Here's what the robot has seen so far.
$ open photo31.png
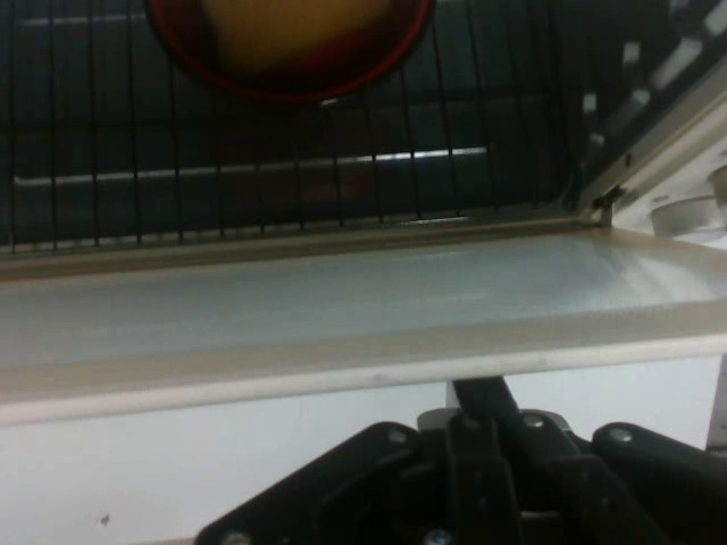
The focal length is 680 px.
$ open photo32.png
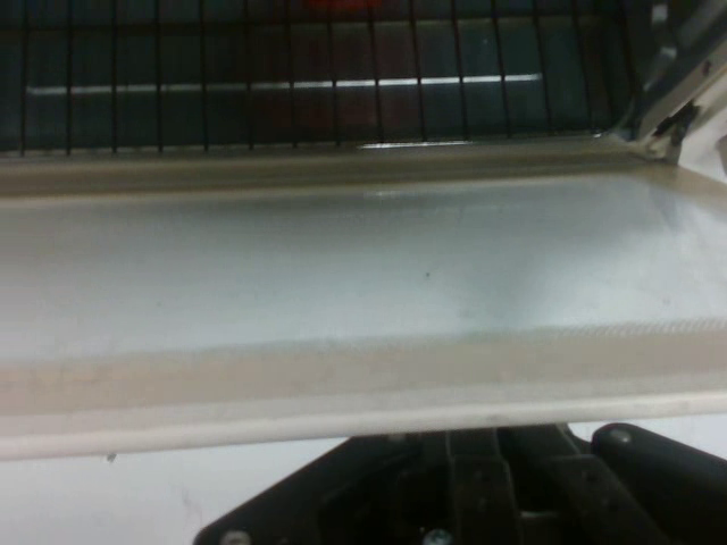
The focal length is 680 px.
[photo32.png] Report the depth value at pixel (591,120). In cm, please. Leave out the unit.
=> 40.1
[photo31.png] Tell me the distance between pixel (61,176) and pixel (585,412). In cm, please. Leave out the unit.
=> 35.4
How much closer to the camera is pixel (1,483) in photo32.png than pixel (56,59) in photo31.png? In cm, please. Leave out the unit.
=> 6.1
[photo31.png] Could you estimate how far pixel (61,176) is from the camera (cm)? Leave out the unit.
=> 41.2
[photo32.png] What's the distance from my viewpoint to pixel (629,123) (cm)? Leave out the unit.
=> 39.0
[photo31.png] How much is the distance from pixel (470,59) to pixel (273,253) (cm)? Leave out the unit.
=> 17.5
